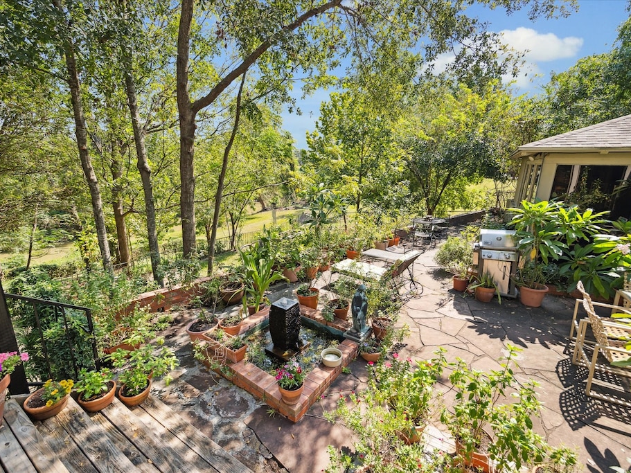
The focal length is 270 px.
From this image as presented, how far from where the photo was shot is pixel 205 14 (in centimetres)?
654

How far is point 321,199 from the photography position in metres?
6.05

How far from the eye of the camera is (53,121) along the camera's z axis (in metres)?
5.81

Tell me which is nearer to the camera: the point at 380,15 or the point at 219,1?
the point at 219,1

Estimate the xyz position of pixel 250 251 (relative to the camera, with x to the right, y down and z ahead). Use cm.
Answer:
(-120, 27, 491)

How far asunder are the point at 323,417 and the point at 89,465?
1.90 metres

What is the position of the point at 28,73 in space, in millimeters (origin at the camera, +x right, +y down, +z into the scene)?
(-4905, -2773, 4408)

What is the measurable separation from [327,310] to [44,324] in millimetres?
3304

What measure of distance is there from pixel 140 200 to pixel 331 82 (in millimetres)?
7986

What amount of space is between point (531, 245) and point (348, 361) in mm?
4193

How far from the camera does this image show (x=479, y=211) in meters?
14.5

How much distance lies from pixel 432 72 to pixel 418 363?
6088mm

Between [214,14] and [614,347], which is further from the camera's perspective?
[214,14]

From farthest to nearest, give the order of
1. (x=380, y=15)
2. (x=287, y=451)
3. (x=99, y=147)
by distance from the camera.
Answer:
(x=99, y=147) > (x=380, y=15) > (x=287, y=451)

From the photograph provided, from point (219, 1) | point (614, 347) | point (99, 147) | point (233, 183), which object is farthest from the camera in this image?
point (233, 183)

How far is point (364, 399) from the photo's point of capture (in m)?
2.21

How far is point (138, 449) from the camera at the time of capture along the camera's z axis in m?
2.06

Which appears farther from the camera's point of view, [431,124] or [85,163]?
[431,124]

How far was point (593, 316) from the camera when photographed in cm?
305

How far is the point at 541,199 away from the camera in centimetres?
704

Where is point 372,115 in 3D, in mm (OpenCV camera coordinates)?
(1538, -3261, 7396)

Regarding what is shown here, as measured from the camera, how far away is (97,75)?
4.87 m

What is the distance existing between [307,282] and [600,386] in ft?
14.3
